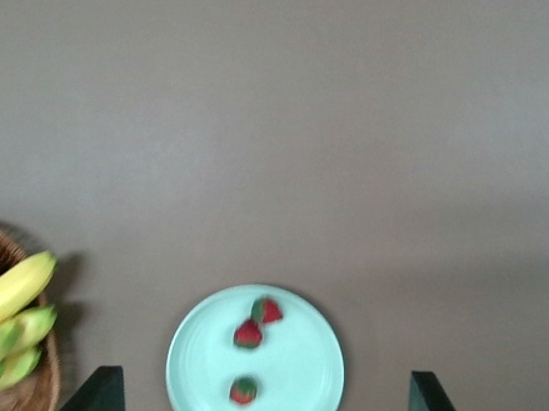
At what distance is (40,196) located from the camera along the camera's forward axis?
0.568 m

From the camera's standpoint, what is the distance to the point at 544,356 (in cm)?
53.8

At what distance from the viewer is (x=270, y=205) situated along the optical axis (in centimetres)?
55.1

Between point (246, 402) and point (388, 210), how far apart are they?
0.269 meters

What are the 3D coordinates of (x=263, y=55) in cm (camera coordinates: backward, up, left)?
(-54.2, 16.6, 1.2)

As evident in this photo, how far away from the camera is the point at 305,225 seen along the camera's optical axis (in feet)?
1.803

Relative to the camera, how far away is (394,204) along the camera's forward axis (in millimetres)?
541

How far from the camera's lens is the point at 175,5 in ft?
1.788

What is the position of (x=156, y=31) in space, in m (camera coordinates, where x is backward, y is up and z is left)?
(-0.548, 0.193, 0.130)

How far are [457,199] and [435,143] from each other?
0.222ft

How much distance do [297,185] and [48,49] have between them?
12.56 inches

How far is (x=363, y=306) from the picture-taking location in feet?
1.803

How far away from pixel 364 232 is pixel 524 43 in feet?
0.899

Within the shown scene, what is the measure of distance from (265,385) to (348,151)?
11.20 inches

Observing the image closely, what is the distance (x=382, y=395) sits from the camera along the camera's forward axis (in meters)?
0.553

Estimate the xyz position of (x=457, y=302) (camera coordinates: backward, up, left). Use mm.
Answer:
(-542, -112, -209)

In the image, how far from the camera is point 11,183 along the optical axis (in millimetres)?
569

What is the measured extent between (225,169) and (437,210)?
9.56 inches
